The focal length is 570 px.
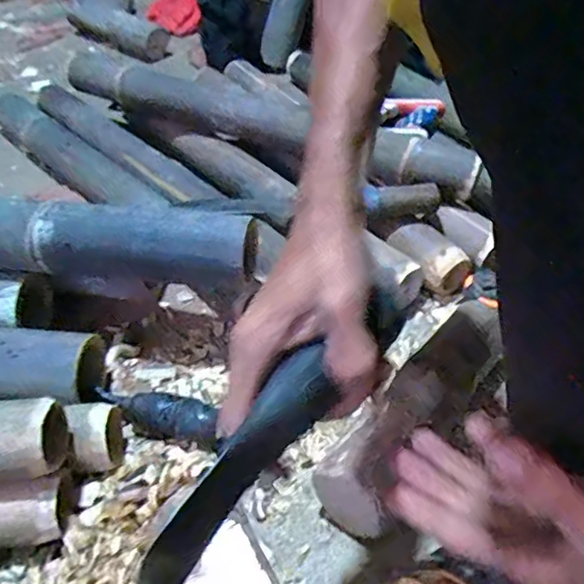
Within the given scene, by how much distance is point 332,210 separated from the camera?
0.923 feet

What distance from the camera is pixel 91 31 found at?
1.326m

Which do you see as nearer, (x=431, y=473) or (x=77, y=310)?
(x=431, y=473)

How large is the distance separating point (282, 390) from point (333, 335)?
1.38 inches

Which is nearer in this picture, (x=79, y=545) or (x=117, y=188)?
(x=79, y=545)

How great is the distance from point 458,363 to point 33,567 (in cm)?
38.3

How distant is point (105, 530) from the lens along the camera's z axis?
43.4 centimetres

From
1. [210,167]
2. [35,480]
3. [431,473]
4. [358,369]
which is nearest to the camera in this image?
[358,369]

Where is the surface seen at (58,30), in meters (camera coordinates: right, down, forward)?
(-0.535, -0.598, 1.300)

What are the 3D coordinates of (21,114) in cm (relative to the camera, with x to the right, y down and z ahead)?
(-44.4, -29.2, 93.4)

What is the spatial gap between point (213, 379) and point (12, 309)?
0.208 metres

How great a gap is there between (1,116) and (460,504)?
98.0 centimetres

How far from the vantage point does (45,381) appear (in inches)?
19.68

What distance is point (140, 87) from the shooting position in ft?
2.773

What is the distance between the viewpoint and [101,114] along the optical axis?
94.2 cm

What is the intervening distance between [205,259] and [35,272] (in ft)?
0.590

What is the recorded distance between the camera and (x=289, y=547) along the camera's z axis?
0.460m

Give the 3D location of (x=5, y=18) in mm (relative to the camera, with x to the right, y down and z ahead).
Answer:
(-696, -665, 1381)

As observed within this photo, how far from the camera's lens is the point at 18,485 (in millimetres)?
410

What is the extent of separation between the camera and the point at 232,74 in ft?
3.234

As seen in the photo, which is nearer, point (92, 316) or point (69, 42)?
point (92, 316)

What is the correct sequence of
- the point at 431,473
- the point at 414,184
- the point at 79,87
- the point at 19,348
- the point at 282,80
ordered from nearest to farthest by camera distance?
the point at 431,473, the point at 19,348, the point at 414,184, the point at 79,87, the point at 282,80

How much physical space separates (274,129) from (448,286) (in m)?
0.359
